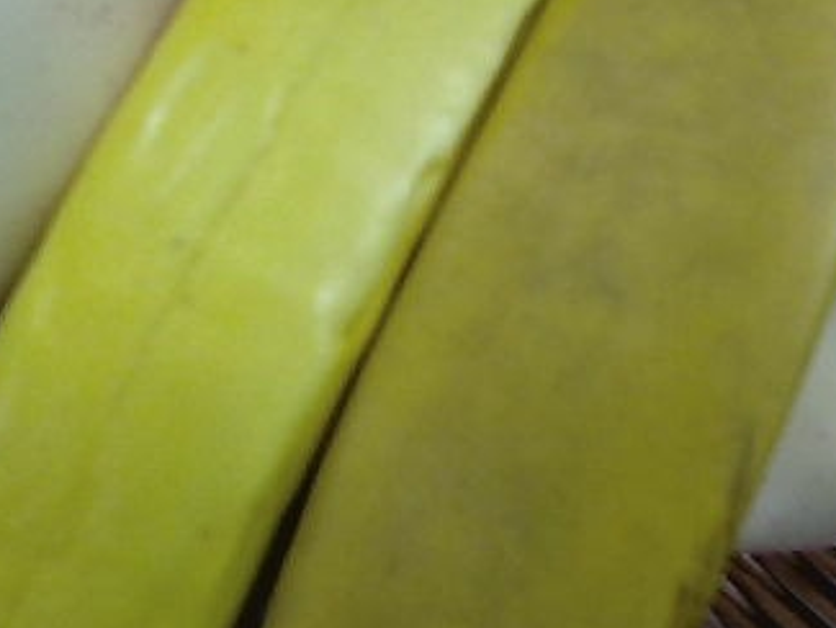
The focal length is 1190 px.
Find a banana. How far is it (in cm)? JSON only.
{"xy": [572, 395], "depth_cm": 10.5}
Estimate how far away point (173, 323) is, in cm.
11.0
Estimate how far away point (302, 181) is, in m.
0.111
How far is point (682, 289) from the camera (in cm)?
10.4
